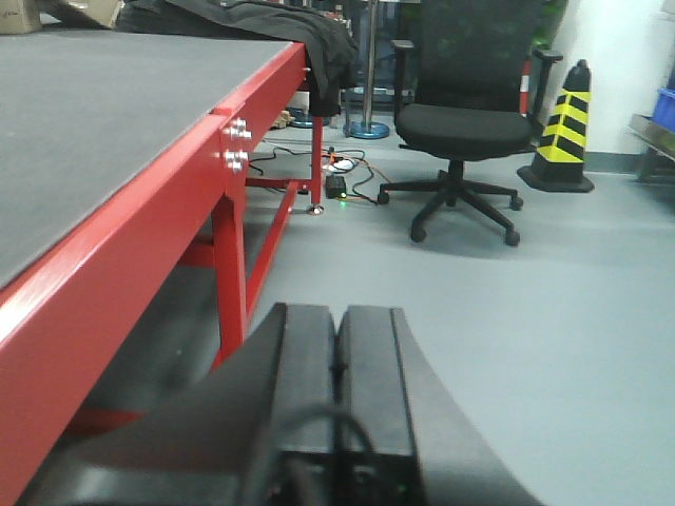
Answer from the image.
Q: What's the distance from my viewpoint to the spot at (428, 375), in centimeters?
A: 9.5 centimeters.
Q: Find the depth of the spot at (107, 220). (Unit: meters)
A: 0.420 meters.
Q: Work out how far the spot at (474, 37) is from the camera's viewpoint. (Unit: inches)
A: 83.4 inches.
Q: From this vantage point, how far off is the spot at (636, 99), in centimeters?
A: 260.8 centimeters.
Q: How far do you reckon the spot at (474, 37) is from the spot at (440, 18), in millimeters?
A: 157 millimeters.
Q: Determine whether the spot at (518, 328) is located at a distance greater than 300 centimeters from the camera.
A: No.
